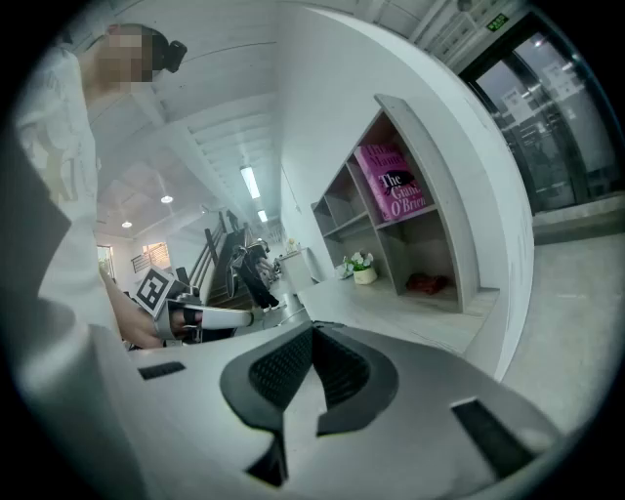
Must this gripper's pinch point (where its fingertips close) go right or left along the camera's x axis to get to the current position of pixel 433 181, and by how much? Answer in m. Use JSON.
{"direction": "right", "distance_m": 0.283}

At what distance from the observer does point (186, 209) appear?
9.568ft

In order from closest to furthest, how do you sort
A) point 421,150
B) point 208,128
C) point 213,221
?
point 421,150, point 208,128, point 213,221

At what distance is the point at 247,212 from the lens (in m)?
3.809

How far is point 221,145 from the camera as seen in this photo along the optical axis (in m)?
1.727

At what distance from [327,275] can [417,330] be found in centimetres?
166.4

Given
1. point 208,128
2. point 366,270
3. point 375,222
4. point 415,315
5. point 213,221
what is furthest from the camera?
point 213,221

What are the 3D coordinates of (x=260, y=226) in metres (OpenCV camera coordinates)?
(-1.479, -0.589, 4.033)

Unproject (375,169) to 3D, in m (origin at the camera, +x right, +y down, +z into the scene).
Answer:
(0.189, -0.232, 0.392)

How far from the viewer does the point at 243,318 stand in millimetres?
194

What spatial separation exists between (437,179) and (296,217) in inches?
88.62

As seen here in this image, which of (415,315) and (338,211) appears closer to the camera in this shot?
(415,315)

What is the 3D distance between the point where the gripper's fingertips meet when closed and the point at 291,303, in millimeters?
2491

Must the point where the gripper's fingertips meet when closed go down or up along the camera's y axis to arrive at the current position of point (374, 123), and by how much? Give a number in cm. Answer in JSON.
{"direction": "up", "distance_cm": 39.9}

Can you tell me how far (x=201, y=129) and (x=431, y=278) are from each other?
2.630 metres

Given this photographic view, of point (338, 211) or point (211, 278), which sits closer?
point (338, 211)

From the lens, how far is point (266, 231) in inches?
158.65

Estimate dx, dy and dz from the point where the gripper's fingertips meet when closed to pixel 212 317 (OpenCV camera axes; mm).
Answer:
(-136, 49, 68)

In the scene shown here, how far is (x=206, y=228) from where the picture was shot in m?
4.022

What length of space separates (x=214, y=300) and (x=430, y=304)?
4176mm

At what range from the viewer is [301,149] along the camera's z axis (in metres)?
1.226

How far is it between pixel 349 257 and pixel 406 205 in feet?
2.456

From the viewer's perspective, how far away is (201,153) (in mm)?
1644

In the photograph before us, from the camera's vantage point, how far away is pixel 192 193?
270.3 cm

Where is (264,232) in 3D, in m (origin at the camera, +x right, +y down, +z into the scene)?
(-1.357, -0.391, 4.026)

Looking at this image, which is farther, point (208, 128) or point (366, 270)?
point (208, 128)

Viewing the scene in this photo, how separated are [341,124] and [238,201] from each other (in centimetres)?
360.5
